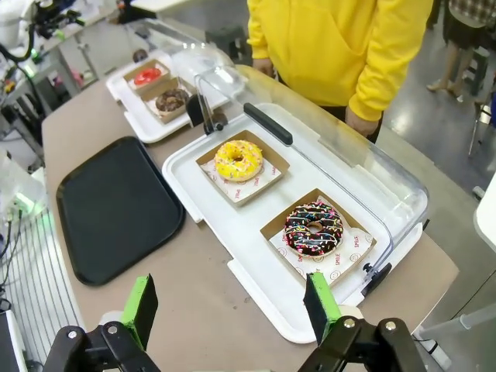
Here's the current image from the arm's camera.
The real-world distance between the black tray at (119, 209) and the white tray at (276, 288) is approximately thirty-six centimetres.
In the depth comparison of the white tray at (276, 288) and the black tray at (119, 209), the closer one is the white tray.
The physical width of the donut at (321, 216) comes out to nine centimetres.
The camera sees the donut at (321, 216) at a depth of forty-three centimetres.
